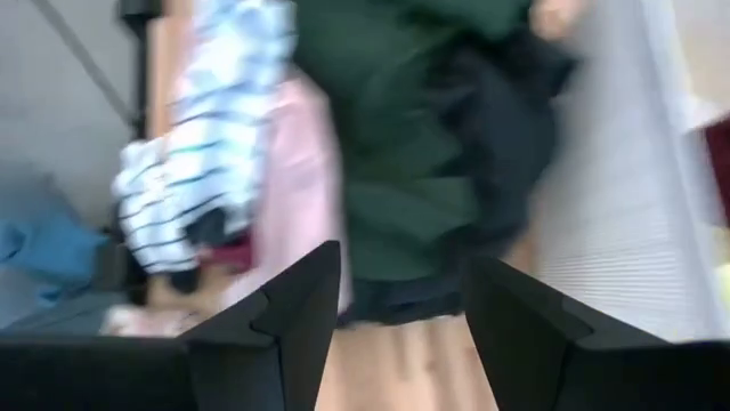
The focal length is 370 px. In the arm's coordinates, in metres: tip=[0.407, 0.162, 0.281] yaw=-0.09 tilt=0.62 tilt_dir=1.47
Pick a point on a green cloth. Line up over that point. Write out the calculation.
Green cloth: at (392, 136)
Where the gripper would land: (377, 290)
Error right in the image ≈ 0.008 m
Error up in the image ≈ 0.092 m
Image right, in the arm's axes = (cos(yaw), sin(yaw)) = (cos(-0.09), sin(-0.09)) = (0.996, -0.090)
Image up, in the arm's axes = (-sin(yaw), cos(yaw)) = (0.090, 0.996)
Move = error right × image right + error up × image up = 0.008 × (0.996, -0.090) + 0.092 × (0.090, 0.996) = (0.016, 0.091) m
Goal = tip + move = (0.407, 0.162) + (0.016, 0.091) = (0.423, 0.253) m
Distance to move = √(0.016² + 0.091²) = 0.092 m
Lined up already (within 0.02 m)? 0.092 ≥ 0.02, so no
